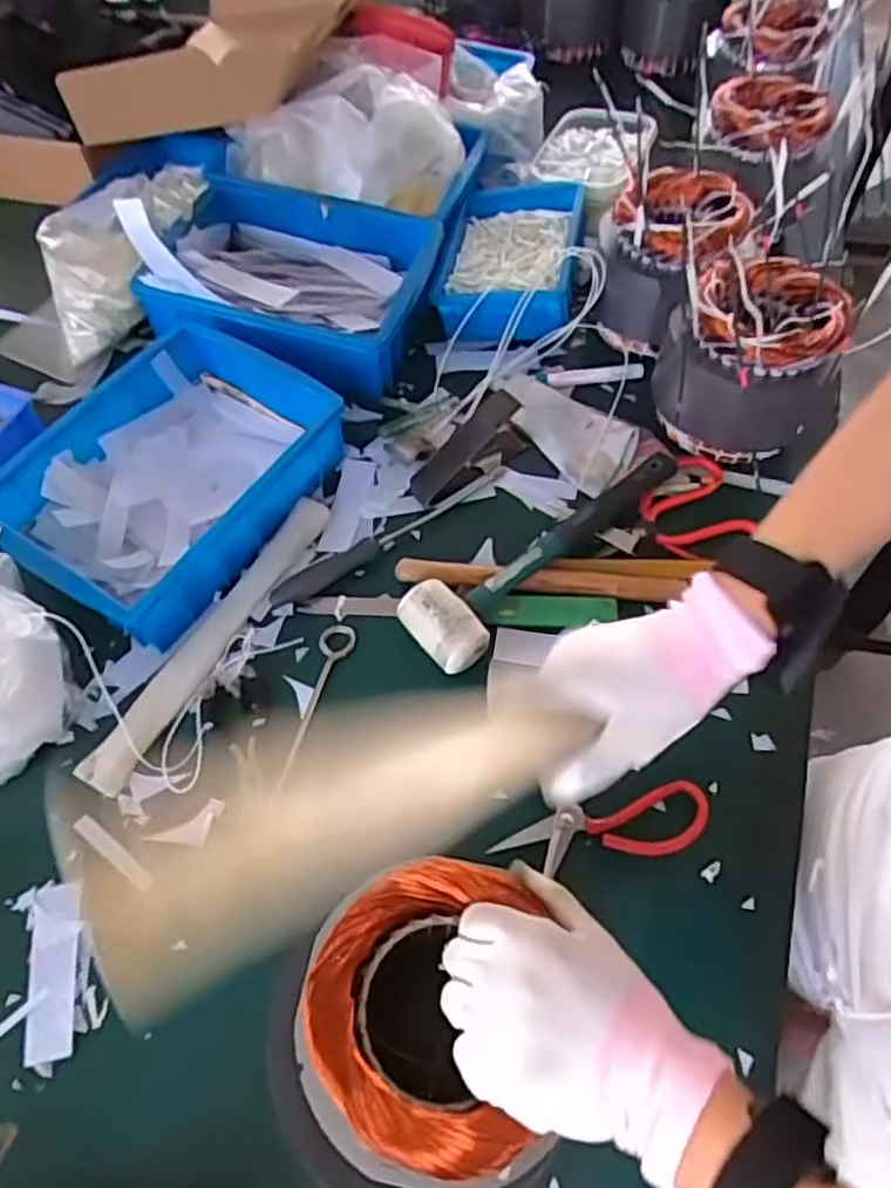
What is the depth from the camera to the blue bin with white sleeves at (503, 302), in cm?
82.2
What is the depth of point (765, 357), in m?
0.620
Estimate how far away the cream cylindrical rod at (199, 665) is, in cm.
62.8
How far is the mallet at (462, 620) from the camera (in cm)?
64.4
